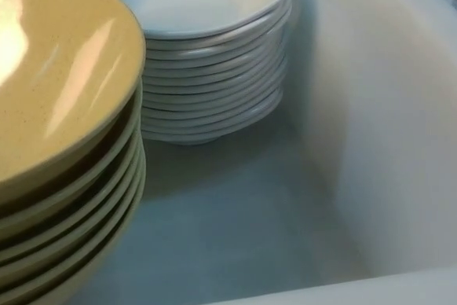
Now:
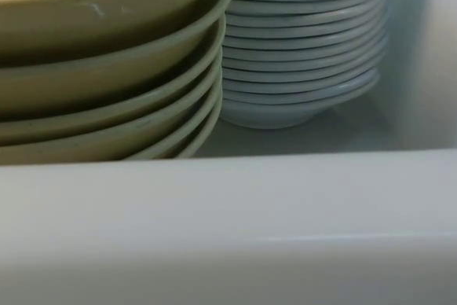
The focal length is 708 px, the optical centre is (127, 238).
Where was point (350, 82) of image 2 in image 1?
[258, 106]
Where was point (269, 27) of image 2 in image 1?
[183, 76]
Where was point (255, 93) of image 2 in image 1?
[180, 126]
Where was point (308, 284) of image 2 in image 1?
out of view
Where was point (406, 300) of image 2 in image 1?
out of view
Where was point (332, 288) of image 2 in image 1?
out of view
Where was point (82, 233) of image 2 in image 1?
out of view
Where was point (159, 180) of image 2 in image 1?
out of view
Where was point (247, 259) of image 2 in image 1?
out of view
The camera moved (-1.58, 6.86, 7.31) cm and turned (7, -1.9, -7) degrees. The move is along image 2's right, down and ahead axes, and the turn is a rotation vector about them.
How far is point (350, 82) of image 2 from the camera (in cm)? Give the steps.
Match in image 1: (258, 106)
Lens distortion: small
Without the rotation = (258, 106) rotated by (-7, 1.9, 7) degrees = (290, 211)
Shift in y = 211 − 82 = 129 px
Pixels from centre = 211 − 238 = -27 px
Depth = (focal length × move down − pixels from centre × move ahead) / shift = (708 × 6.86 − (-27) × 7.31) / 129 = (4856.88 − (-197.37)) / 129 = 5054.25 / 129 = 39.2 cm
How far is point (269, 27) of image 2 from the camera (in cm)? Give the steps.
Match in image 1: (183, 76)
Lens distortion: small
Without the rotation = (183, 76) rotated by (-7, 1.9, 7) degrees = (219, 174)
Shift in y = 174 − 27 = 147 px
Pixels from centre = 174 − 238 = -64 px
Depth = (focal length × move down − pixels from centre × move ahead) / shift = (708 × 6.86 − (-64) × 7.31) / 147 = (4856.88 − (-467.84)) / 147 = 5324.72 / 147 = 36.2 cm
